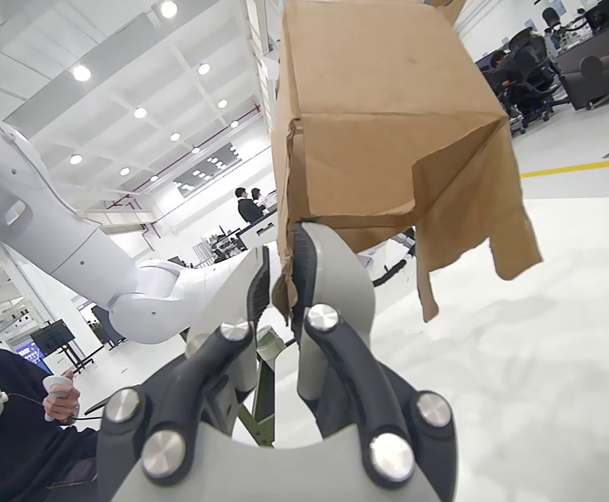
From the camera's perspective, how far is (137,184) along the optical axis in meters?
6.658

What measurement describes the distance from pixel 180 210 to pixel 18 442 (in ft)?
21.488

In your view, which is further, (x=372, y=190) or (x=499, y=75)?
(x=499, y=75)

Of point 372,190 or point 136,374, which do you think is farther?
point 136,374

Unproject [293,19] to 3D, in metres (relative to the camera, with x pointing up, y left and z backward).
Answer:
(0.102, 0.005, -0.128)

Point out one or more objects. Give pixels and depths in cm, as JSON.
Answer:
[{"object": "brown corrugated-cardboard carton", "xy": [377, 82], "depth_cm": 11.2}]

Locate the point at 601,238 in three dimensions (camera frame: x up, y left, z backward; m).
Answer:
(0.015, -0.367, -0.367)

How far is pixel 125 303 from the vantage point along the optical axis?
439mm

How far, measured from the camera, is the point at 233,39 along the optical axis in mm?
4856

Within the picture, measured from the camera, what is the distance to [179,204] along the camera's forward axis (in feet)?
22.054

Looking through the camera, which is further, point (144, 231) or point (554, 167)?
point (144, 231)

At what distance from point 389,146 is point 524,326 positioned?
33.2 cm

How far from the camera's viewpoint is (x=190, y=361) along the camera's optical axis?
75mm

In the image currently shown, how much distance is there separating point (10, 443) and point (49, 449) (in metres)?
0.090

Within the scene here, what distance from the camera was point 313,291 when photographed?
93mm

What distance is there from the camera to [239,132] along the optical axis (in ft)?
22.078

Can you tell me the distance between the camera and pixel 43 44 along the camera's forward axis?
2980 mm

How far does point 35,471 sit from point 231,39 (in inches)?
231.79
